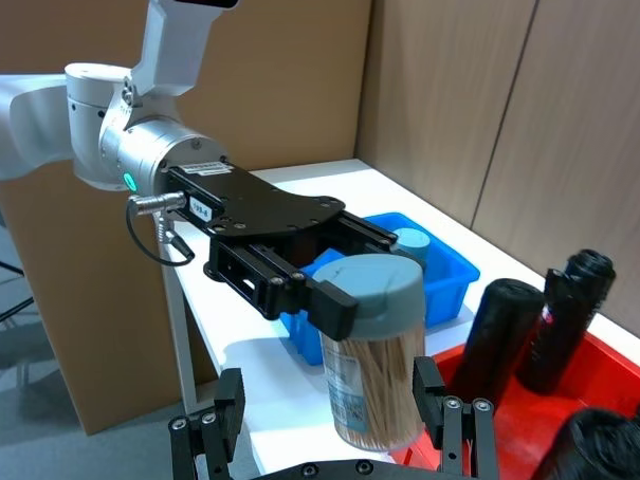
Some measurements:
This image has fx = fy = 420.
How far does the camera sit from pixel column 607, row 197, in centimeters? About 53.5cm
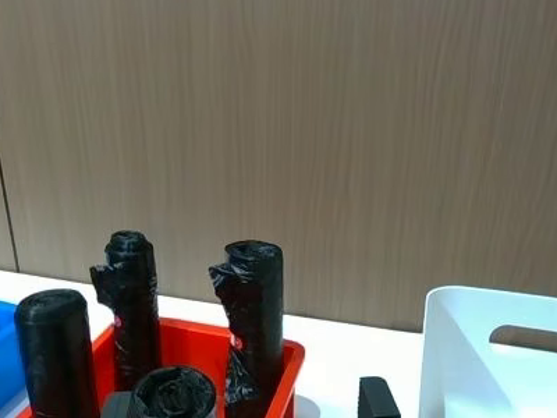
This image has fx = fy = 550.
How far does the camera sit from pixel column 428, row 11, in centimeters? About 51.3cm
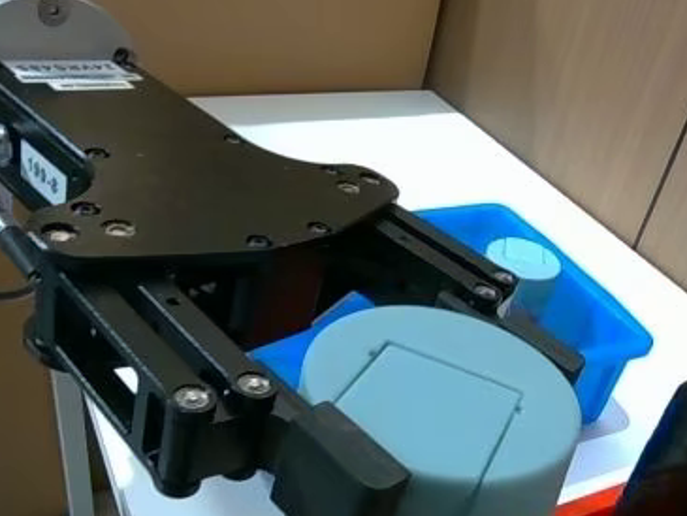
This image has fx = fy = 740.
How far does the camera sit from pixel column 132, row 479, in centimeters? About 39.6cm
